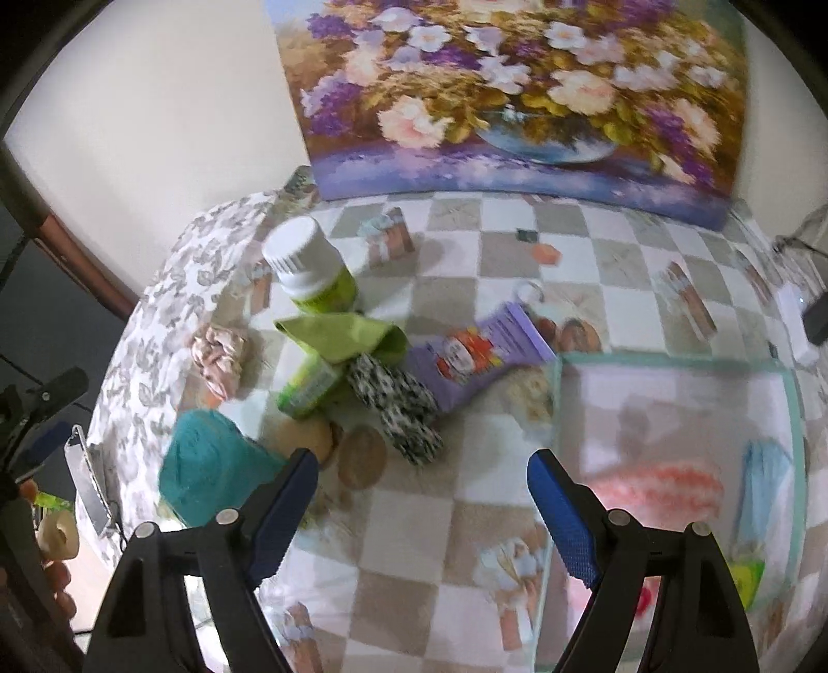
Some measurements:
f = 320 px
**Question:** Using the wrist camera's axes, express the position of the purple pouch at x=458, y=365 relative to the black-and-white spotted cloth at x=407, y=405 as left/right, up/down and forward/back distances.
**Answer:** Right 3.7cm, up 2.6cm, forward 2.7cm.

**Question:** With fingers that open to 8.8cm, is the black-and-white spotted cloth at x=407, y=405 too wide for the gripper to close around it? Answer yes or no.
**Answer:** No.

**Question:** Say whether the black-and-white spotted cloth at x=407, y=405 appears up or down from the flower painting at x=602, y=132 in the image.
**Answer:** Down.

**Question:** With the flower painting at x=602, y=132 as the reference, is the purple pouch at x=458, y=365 to its left or right in the image?
**Answer:** Left.

